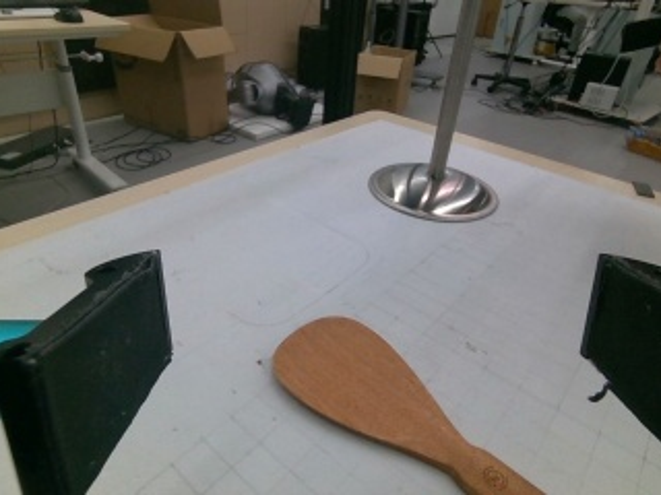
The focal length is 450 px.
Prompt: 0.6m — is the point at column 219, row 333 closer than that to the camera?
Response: yes

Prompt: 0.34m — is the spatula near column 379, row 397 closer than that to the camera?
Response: yes

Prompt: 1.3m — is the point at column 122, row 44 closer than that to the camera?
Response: no

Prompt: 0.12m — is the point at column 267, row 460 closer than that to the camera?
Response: no

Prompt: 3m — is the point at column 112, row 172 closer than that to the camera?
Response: yes

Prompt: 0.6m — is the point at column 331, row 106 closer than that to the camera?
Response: no

